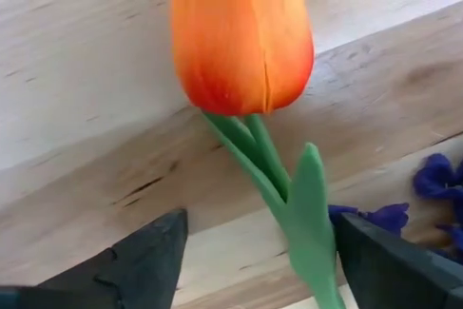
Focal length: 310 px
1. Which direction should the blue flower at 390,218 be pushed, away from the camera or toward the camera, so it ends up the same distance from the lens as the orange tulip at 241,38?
toward the camera
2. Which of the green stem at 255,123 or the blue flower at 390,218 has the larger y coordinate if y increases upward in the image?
the green stem
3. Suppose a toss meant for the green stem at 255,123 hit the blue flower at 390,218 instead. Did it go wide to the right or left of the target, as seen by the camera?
right
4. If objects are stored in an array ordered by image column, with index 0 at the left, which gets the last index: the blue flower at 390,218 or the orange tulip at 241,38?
the blue flower
